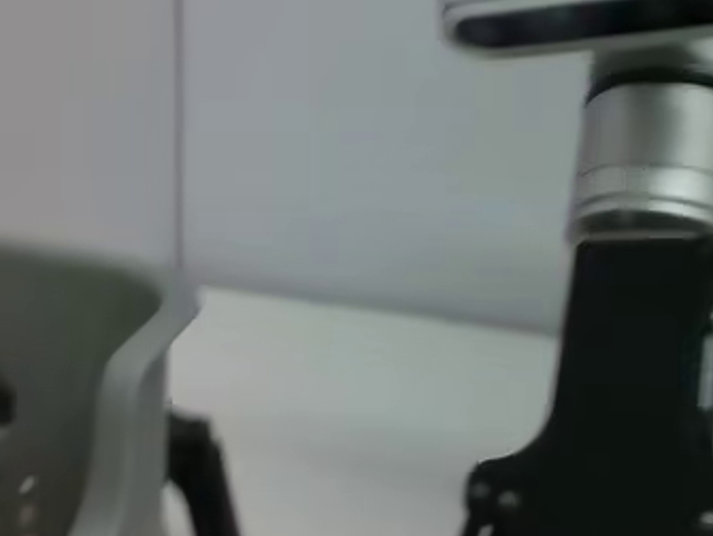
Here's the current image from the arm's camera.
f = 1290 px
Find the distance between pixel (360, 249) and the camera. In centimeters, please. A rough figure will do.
~89 centimeters
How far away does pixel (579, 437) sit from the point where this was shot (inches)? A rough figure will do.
~14 inches
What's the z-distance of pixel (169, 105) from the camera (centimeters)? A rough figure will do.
~88 centimeters
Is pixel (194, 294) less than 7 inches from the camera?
no
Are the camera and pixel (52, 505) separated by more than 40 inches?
no
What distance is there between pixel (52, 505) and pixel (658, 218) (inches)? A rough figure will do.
~8 inches
